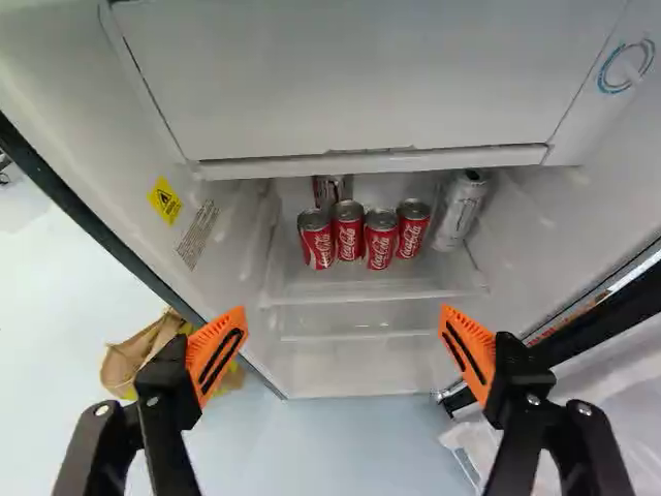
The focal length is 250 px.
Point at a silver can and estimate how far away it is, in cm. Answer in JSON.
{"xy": [458, 211], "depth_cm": 39.3}
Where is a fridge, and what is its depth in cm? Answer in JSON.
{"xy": [376, 79], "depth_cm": 17.4}
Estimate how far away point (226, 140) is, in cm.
20.3
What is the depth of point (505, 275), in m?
0.372
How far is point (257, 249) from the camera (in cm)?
42.3
